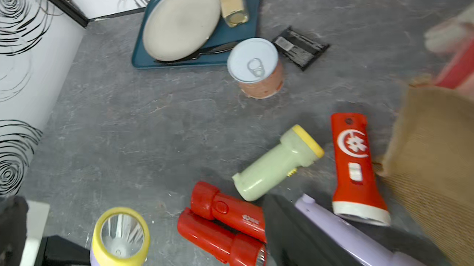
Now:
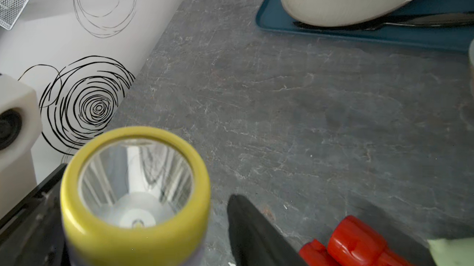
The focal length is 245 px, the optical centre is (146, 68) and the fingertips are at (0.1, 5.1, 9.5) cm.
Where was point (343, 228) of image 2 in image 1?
[195, 190]
